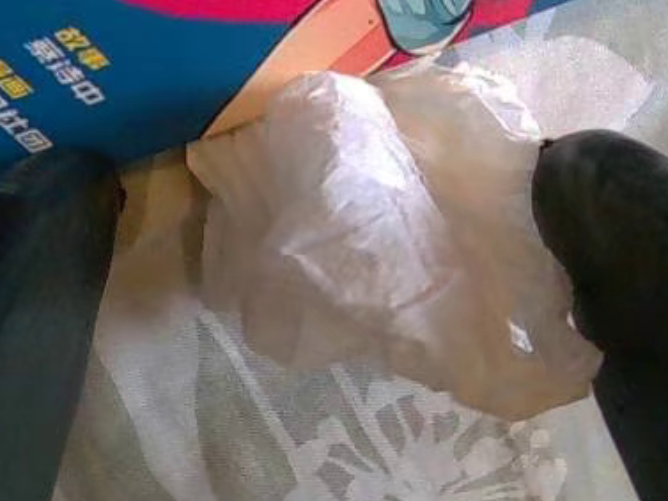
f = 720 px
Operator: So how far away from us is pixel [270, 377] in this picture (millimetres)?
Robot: I'd estimate 128 mm.
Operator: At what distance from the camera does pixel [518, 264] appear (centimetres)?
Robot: That's 9.0 cm.
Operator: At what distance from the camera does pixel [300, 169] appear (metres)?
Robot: Somewhere near 0.086 m.
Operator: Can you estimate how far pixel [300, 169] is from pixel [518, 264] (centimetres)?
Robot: Somewhere around 3.0 cm.
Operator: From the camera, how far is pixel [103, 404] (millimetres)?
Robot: Roughly 117 mm from the viewpoint.
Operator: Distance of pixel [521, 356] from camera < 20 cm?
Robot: Yep
